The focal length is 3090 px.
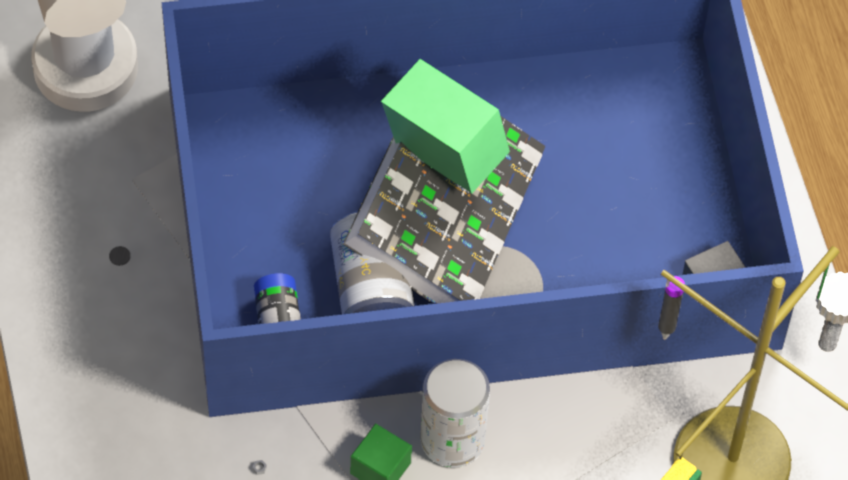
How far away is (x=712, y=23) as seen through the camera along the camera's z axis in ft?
10.942

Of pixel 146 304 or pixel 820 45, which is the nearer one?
pixel 146 304

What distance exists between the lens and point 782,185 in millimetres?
3116

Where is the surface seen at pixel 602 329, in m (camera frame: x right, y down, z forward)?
(0.180, 0.090, 3.116)

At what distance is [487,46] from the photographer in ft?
10.994

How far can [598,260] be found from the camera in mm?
3260

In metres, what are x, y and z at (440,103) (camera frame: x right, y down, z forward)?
(0.017, -0.138, 3.129)

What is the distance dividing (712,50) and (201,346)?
2.165ft

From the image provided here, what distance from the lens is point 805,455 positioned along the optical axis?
124.30 inches

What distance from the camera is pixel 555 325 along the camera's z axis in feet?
10.149

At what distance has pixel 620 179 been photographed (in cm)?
330.9

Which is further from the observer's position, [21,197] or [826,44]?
[826,44]

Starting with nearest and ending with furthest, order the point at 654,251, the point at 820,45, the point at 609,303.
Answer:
1. the point at 609,303
2. the point at 654,251
3. the point at 820,45

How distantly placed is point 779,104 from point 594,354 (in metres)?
1.333

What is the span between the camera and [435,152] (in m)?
3.149

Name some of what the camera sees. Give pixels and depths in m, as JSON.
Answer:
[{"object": "coin", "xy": [119, 255], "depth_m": 3.250}]

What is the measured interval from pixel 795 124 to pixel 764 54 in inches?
4.87

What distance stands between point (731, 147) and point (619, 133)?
12.3 cm
